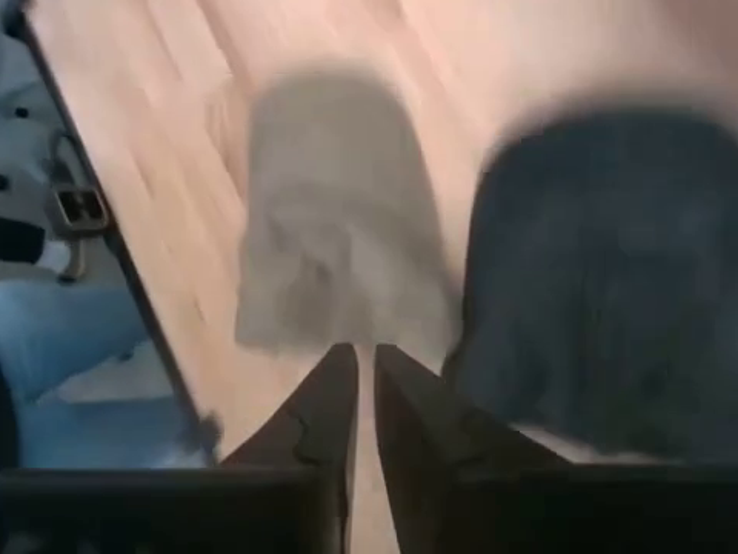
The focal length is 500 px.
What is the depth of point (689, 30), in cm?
26.0
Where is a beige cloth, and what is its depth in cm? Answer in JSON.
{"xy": [345, 283], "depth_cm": 30.0}
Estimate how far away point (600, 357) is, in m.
0.262
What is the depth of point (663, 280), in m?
0.235
